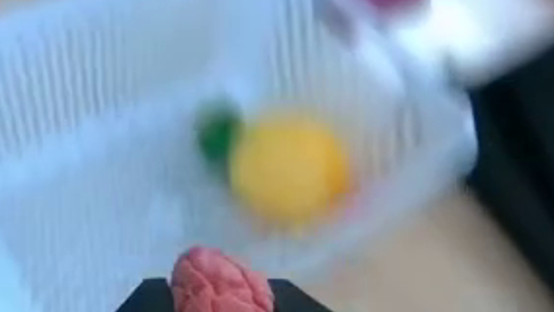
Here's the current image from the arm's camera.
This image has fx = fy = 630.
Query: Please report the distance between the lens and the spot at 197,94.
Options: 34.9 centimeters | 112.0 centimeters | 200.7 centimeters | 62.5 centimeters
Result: 34.9 centimeters
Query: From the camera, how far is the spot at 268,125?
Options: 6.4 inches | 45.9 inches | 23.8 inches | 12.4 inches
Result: 12.4 inches
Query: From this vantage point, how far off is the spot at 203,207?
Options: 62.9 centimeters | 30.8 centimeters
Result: 30.8 centimeters
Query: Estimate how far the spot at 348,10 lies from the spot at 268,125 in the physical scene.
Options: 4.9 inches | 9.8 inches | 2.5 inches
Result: 2.5 inches
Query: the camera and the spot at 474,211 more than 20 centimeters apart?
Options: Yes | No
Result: Yes
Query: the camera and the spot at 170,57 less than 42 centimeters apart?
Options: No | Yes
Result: Yes
